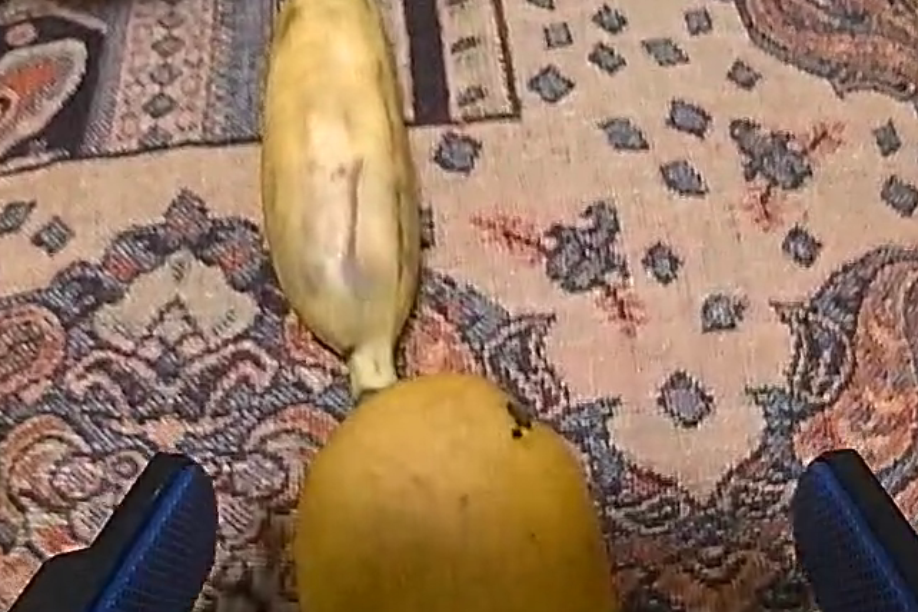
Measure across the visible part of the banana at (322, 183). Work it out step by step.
True size ≈ 2.9 cm
Endpoints: (262, 191), (413, 173)
Size in pixels = √((413 − 262)² + (191 − 173)²) = 152 px
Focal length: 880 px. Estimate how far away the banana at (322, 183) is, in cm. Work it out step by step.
Distance from the camera = focal length × true size ÷ size in pixels = 880 × 2.9 ÷ 152 = 16.8 cm
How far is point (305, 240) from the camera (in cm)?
16.0
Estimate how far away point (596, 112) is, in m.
0.20
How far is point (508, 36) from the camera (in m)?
0.21
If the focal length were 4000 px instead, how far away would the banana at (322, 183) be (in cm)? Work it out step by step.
Distance from the camera = focal length × true size ÷ size in pixels = 4000 × 2.9 ÷ 152 = 76.3 cm
